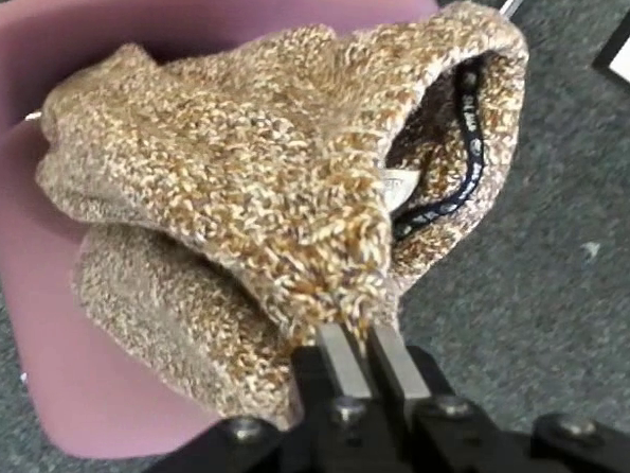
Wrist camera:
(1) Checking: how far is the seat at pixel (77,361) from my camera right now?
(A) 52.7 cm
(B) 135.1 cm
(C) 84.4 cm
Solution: C
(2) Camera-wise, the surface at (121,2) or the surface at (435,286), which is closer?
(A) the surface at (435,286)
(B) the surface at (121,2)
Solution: B
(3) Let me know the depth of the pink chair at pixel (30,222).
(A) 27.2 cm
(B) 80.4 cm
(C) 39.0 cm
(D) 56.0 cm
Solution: B
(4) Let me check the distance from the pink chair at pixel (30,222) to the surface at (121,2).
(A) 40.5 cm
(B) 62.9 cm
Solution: A
